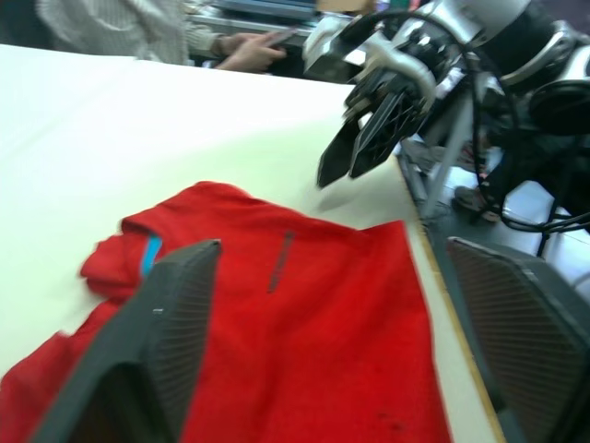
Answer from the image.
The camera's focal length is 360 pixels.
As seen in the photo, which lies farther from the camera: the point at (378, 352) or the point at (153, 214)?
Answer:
The point at (153, 214)
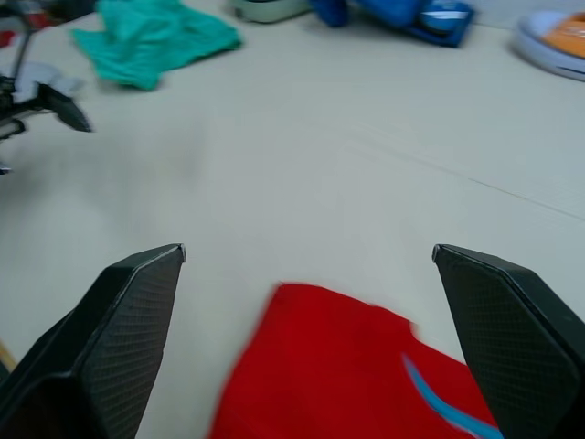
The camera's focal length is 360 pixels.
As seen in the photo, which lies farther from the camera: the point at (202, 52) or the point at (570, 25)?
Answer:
The point at (202, 52)
